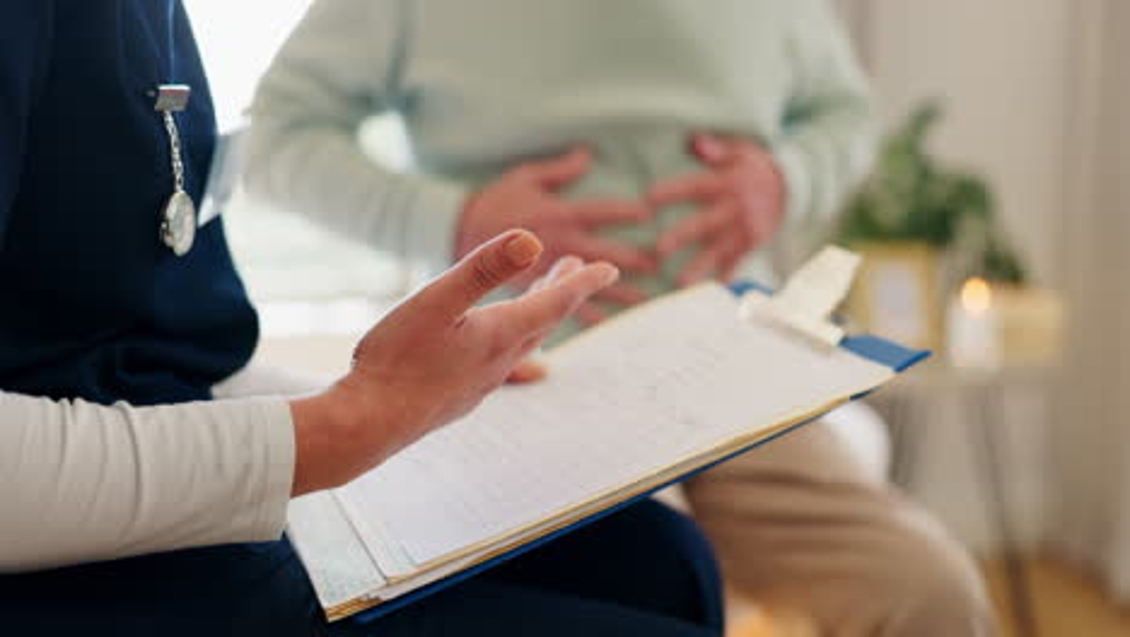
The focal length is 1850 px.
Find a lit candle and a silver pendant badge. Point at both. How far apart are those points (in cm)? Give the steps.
Lit candle: pixel (974, 326), depth ≈ 177.3 cm
Silver pendant badge: pixel (179, 196), depth ≈ 79.7 cm
Offset across the image ≈ 56.2 cm
Depth offset = 177.3 - 79.7 = 97.6 cm
Straight-line distance = sqrt(offset across the image^2 + depth offset^2) = sqrt(56.2^2 + 97.6^2) = 112.6 cm
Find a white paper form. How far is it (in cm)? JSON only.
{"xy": [604, 421], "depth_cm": 87.8}
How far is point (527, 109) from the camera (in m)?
1.223
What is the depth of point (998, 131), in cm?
211.2
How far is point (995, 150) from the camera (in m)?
2.119
